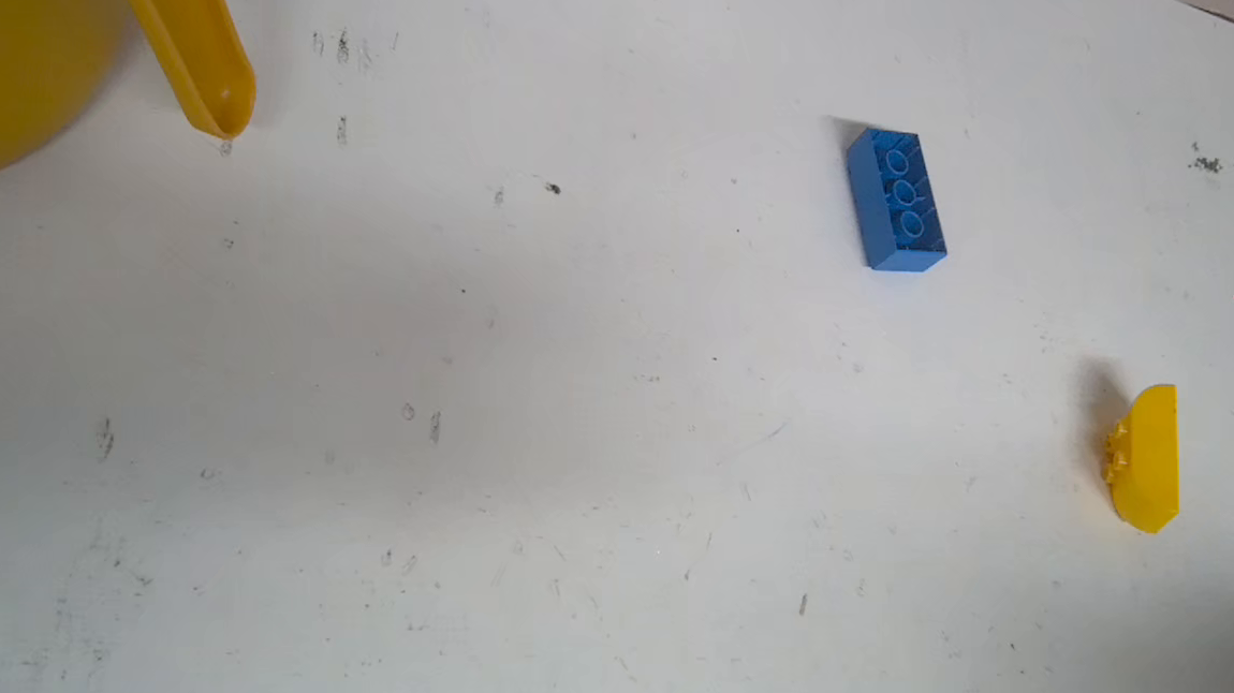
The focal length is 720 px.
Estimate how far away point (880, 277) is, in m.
0.360
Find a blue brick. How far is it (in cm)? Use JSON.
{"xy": [889, 176], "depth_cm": 35.6}
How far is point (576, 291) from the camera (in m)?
0.298
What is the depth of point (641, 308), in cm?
30.6
